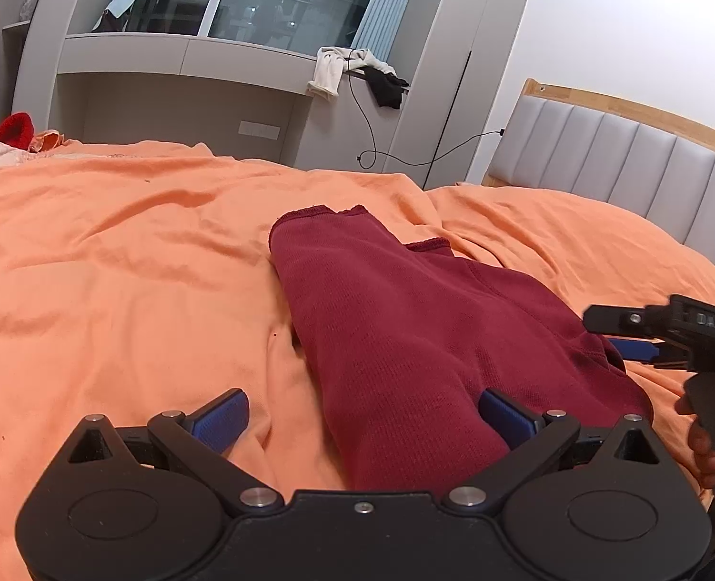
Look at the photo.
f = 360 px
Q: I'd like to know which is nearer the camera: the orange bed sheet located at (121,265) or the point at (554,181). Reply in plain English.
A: Of the point at (554,181) and the orange bed sheet located at (121,265), the one nearer the lens is the orange bed sheet located at (121,265).
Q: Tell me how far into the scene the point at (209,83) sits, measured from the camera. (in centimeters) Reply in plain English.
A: The distance from the camera to the point at (209,83) is 173.9 cm.
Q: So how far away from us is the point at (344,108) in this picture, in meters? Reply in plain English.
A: The range from the camera to the point at (344,108) is 1.604 m.
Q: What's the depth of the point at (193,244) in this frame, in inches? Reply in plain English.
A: From where the picture was taken, the point at (193,244) is about 10.9 in away.
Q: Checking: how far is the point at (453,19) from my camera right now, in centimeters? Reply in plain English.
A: In camera coordinates, the point at (453,19) has a depth of 149.4 cm.
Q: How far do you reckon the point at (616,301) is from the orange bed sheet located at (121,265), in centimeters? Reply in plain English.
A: The straight-line distance between the point at (616,301) and the orange bed sheet located at (121,265) is 59.6 cm.
